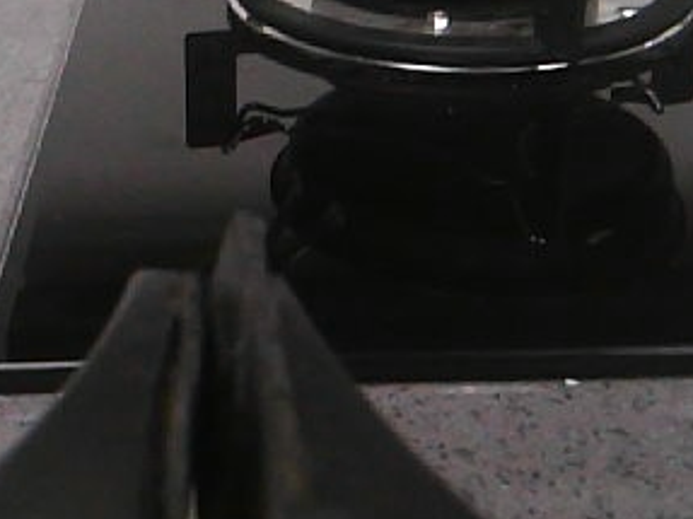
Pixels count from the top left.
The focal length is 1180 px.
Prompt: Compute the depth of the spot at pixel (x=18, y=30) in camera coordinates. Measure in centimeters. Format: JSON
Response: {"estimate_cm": 44.1}

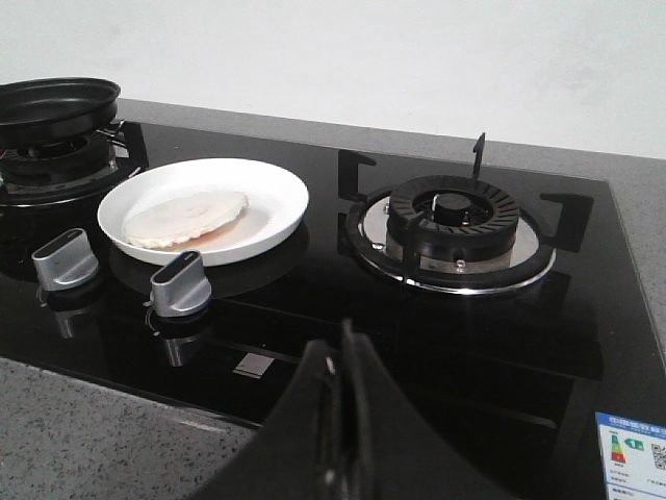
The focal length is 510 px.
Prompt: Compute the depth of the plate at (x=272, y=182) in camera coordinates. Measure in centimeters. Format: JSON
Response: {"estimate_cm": 51.5}

